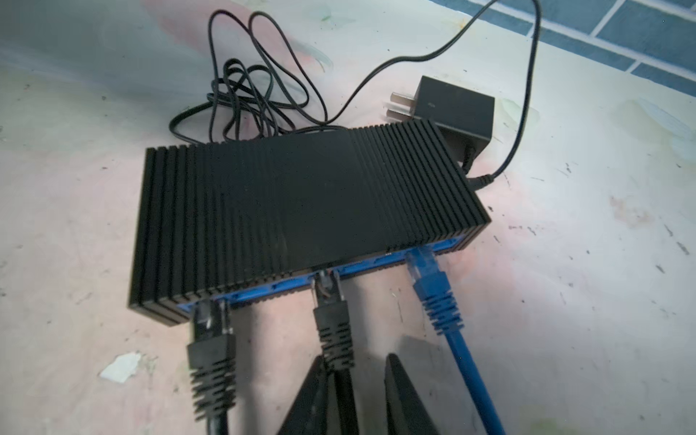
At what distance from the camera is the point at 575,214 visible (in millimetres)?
162

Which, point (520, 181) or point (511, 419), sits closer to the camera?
point (511, 419)

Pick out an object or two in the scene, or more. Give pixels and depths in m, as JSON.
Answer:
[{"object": "matching black plug", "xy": [210, 339], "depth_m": 0.084}, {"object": "blue plug", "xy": [433, 290], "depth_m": 0.102}]

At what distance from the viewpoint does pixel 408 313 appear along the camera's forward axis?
4.54 inches

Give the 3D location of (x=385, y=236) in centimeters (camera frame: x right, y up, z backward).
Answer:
(1.3, -0.3, -10.1)

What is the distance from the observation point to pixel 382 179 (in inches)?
4.55

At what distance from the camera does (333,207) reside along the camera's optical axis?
10.5cm

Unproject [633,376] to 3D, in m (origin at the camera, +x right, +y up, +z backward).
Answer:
(0.135, -0.067, -0.117)

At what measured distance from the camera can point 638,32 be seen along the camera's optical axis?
0.272m

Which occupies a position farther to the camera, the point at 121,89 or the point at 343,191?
the point at 121,89

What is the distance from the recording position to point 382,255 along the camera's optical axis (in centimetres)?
10.4

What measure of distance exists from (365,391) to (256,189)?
8.9cm

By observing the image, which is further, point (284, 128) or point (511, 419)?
point (284, 128)

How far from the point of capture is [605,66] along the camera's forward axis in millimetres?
276

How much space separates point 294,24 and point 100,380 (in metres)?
0.267

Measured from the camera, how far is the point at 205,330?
86mm

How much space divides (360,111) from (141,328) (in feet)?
0.557

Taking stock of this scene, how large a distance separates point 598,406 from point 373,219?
12.7cm
